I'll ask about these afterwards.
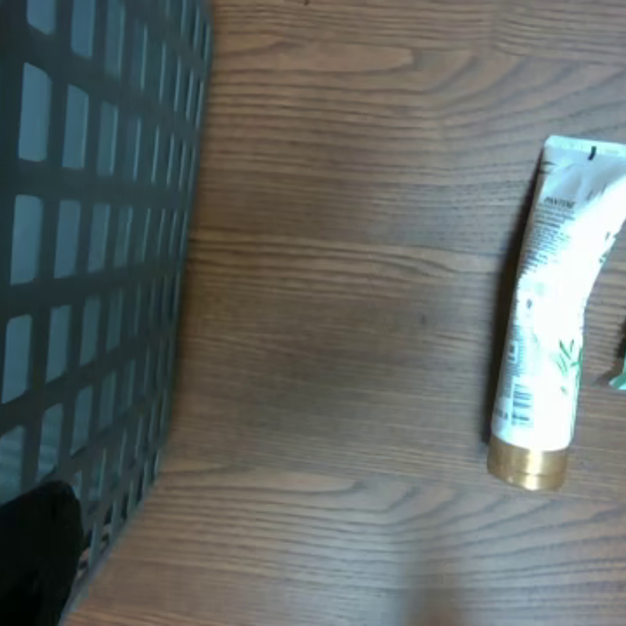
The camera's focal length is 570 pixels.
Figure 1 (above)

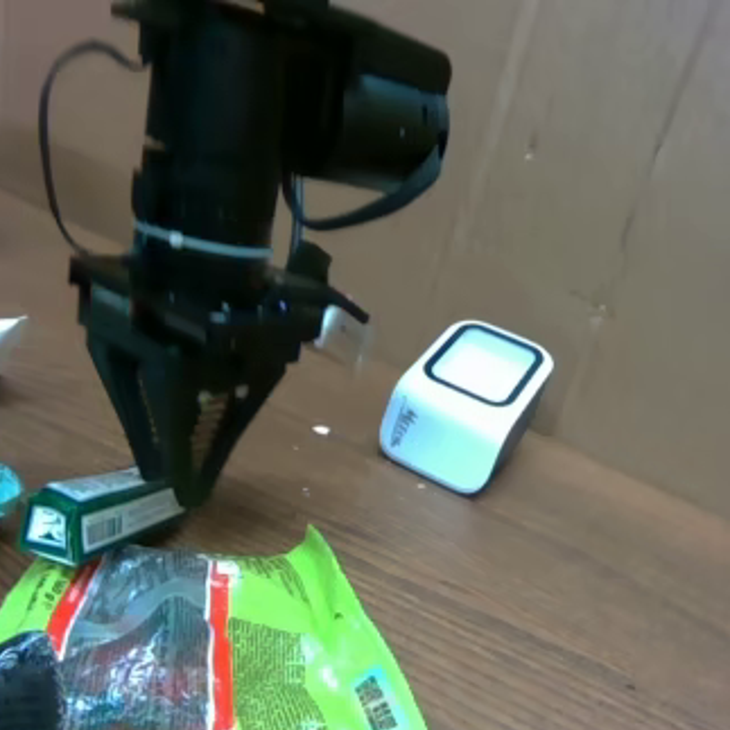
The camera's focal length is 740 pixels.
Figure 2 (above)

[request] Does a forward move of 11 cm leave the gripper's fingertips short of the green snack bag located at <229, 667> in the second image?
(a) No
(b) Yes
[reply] (b)
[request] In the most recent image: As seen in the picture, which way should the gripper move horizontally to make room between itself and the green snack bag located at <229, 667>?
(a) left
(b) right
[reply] (b)
